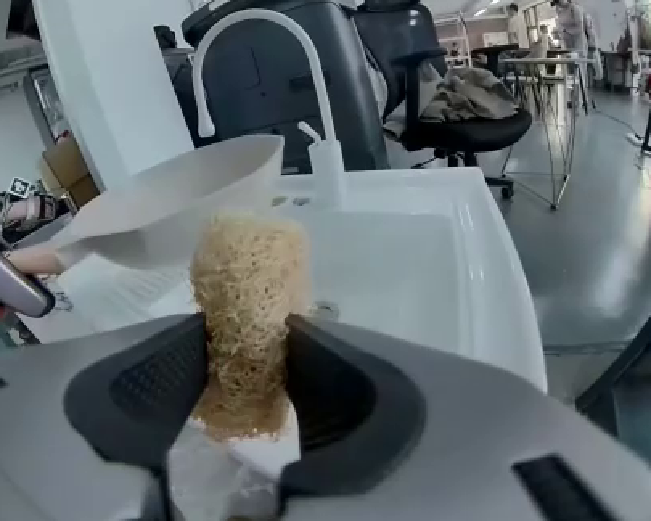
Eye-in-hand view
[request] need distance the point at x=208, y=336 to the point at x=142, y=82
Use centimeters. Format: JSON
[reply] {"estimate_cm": 69.4}
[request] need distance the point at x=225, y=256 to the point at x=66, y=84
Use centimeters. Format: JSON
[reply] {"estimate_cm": 79.9}
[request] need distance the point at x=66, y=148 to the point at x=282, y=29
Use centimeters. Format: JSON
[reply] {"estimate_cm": 146.4}
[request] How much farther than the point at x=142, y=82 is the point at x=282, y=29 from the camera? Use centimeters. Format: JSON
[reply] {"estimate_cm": 8.0}
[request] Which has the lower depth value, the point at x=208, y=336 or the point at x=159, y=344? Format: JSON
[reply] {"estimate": "point at x=159, y=344"}
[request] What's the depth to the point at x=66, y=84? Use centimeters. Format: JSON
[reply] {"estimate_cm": 28.9}
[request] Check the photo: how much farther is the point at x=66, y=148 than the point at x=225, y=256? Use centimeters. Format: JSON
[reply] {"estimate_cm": 70.9}
